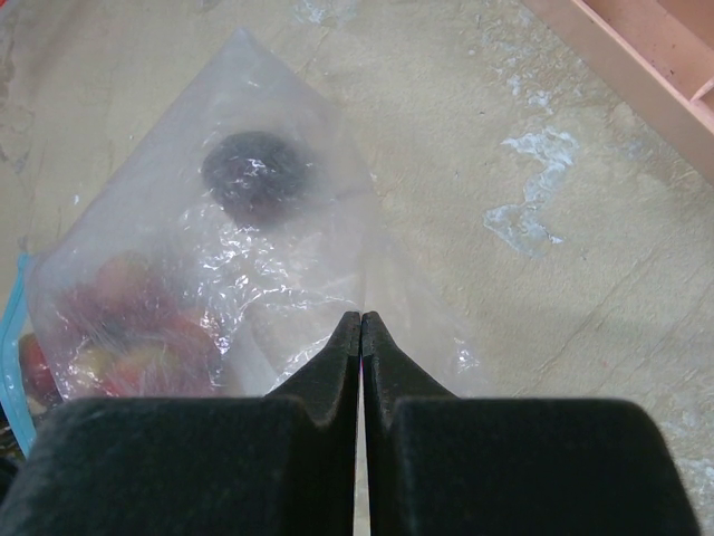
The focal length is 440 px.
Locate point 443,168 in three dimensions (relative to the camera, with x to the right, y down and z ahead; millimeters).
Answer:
(41, -54, 225)

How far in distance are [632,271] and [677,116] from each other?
6.6 centimetres

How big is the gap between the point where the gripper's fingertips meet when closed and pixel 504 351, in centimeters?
9.9

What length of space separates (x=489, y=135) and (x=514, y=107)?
17mm

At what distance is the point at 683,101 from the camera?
148 mm

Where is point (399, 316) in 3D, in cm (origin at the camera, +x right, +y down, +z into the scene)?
(1.9, 2.3, 24.0)

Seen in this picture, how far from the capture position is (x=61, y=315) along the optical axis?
28.7 cm

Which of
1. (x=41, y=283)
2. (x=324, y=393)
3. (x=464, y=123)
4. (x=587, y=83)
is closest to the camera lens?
(x=324, y=393)

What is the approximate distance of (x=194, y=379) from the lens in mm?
278

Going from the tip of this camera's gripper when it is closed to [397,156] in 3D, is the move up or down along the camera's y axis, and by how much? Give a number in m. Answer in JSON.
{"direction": "up", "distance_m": 0.079}

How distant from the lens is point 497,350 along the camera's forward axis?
0.22 metres

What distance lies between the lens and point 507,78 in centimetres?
21.1

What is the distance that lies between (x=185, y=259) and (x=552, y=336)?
228 millimetres

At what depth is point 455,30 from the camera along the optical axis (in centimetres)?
22.0

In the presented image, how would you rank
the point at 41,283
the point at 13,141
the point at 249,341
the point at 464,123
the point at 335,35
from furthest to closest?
the point at 13,141
the point at 41,283
the point at 249,341
the point at 335,35
the point at 464,123

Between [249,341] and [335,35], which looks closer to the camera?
[335,35]

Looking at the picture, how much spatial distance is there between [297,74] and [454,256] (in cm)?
14.4

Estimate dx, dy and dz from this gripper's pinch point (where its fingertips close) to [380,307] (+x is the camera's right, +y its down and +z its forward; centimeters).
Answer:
(1.0, 0.3, 9.5)

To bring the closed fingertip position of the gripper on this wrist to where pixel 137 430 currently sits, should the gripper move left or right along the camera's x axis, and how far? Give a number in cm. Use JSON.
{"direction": "left", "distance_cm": 1.6}

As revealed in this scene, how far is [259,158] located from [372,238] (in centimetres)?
9.2

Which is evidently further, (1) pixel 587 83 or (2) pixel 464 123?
(2) pixel 464 123

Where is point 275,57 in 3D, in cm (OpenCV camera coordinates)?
(-5.5, -13.3, 26.7)

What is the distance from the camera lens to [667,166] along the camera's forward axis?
0.18 metres

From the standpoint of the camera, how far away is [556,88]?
202mm

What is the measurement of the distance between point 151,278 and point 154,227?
38 millimetres

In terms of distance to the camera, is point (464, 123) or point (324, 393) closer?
point (324, 393)

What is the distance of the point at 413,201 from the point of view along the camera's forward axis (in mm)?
233
